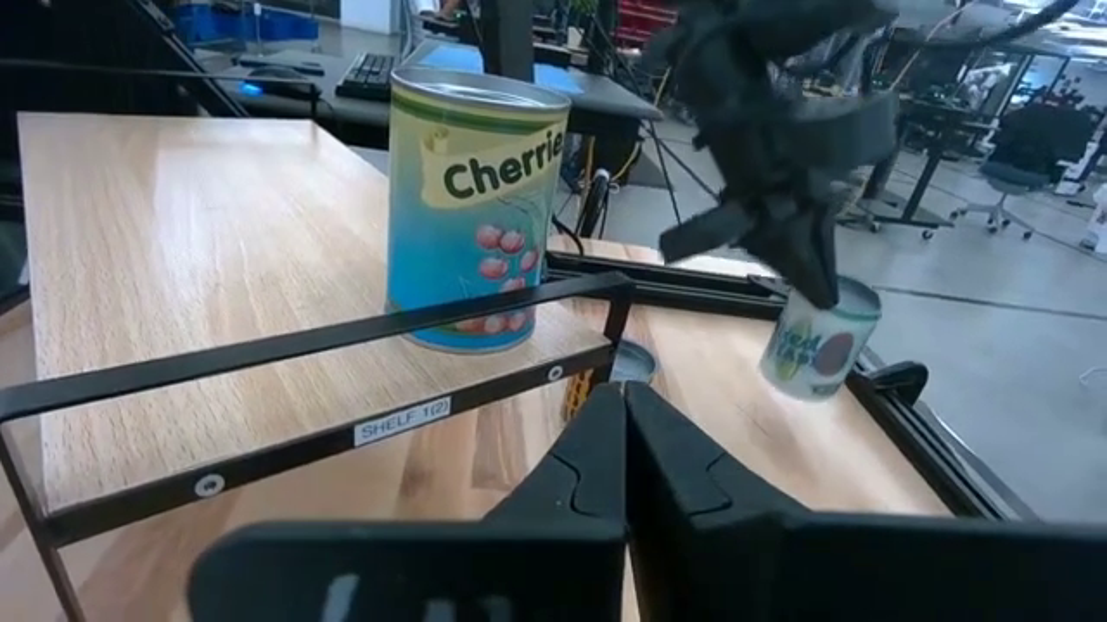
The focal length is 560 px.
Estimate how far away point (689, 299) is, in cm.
65.0
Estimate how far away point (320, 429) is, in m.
0.180
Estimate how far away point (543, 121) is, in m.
0.199
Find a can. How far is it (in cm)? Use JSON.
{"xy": [820, 336], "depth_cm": 42.4}
